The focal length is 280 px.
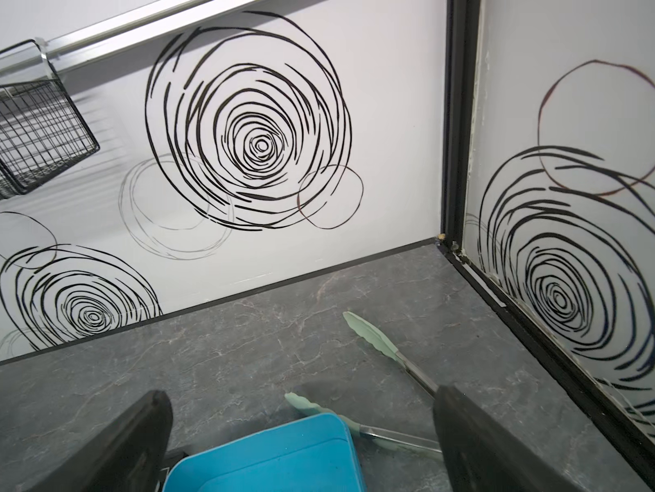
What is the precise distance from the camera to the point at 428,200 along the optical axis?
0.537 m

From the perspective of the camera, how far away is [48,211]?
17.05 inches

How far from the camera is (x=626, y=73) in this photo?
0.807ft

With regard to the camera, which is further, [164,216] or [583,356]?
[164,216]

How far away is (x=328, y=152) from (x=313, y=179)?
0.050 meters

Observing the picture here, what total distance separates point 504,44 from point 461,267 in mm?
288

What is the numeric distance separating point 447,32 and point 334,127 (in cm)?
19.0

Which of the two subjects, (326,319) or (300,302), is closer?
(326,319)

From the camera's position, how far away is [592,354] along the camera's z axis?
1.138 ft

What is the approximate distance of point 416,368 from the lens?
32.7cm

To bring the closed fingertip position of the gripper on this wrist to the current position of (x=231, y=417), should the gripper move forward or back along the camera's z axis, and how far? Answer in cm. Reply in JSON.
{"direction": "forward", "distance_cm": 25.1}

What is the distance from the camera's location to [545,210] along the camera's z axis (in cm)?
35.6

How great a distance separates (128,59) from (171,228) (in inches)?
9.82

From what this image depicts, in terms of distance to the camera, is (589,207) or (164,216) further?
(164,216)

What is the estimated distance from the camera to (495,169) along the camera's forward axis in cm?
42.1

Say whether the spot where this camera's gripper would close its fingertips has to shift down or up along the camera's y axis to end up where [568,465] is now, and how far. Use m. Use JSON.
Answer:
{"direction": "down", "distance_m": 0.128}

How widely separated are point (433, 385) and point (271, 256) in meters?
0.346

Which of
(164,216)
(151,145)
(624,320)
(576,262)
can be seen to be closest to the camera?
(624,320)

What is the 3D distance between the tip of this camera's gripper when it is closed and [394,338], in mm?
319

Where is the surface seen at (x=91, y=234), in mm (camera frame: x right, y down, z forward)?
(-435, -20, 466)

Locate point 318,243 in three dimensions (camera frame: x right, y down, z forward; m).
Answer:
(-0.021, -0.005, 0.544)

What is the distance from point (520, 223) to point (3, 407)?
0.874 meters

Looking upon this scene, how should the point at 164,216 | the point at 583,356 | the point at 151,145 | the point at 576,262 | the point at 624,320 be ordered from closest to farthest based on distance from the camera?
the point at 624,320 < the point at 576,262 < the point at 583,356 < the point at 151,145 < the point at 164,216

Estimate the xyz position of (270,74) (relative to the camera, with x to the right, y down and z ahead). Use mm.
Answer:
(-84, -232, 391)

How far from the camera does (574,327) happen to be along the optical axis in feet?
1.190

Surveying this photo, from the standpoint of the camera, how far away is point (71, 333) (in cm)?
55.5

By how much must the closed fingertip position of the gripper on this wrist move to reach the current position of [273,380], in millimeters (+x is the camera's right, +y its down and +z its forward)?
(-65, 123, 280)
